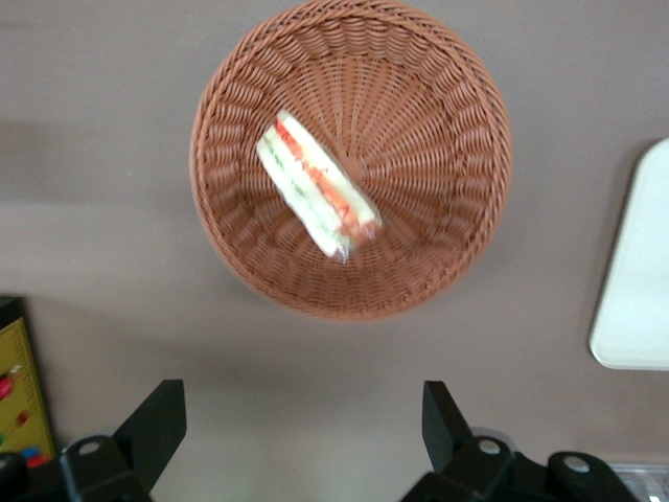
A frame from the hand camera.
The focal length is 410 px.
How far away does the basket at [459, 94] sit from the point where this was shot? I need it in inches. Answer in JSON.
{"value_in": 14.3}

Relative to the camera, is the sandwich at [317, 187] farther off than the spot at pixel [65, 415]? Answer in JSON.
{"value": false}

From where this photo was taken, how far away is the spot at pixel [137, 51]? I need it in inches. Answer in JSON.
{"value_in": 15.3}

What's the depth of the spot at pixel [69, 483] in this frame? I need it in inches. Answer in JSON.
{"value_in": 3.6}

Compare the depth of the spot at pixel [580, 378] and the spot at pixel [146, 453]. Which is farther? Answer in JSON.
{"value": "spot at pixel [580, 378]"}

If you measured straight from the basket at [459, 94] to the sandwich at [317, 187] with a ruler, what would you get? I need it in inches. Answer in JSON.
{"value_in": 6.2}

